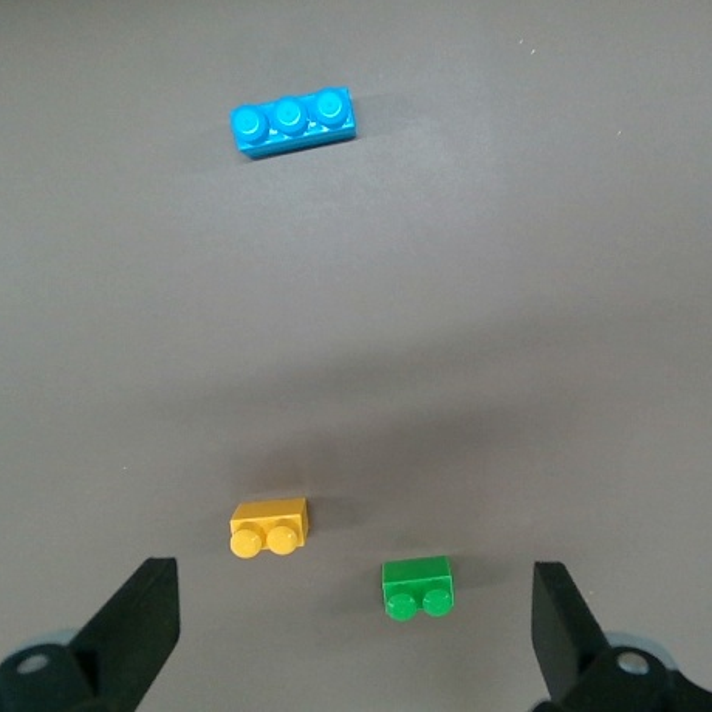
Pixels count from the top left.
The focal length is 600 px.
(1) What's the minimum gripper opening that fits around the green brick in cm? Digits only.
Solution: 4.5
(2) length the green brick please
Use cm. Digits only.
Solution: 6.3
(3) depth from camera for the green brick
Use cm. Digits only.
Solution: 54.2
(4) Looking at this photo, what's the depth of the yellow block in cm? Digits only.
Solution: 52.0
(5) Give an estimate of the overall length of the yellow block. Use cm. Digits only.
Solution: 6.6
